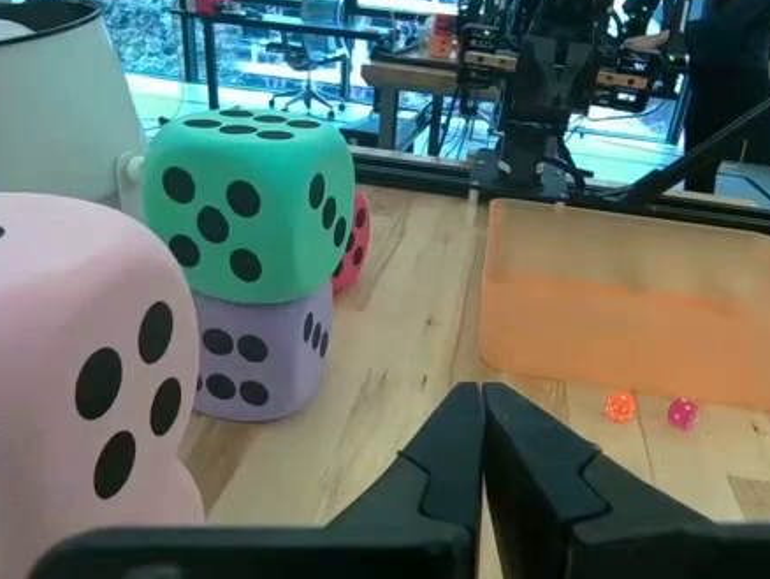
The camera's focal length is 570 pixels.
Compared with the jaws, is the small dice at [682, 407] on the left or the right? Right
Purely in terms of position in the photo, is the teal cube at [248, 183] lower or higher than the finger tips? Higher
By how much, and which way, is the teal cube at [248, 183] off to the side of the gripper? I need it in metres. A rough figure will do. Left by 0.09 metres
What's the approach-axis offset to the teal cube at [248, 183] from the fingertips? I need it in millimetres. Approximately 152 millimetres
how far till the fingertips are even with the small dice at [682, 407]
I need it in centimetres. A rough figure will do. Approximately 22 centimetres
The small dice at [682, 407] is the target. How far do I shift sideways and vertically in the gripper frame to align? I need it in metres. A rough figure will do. Right by 0.15 metres and down by 0.13 metres
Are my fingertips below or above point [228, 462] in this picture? Above
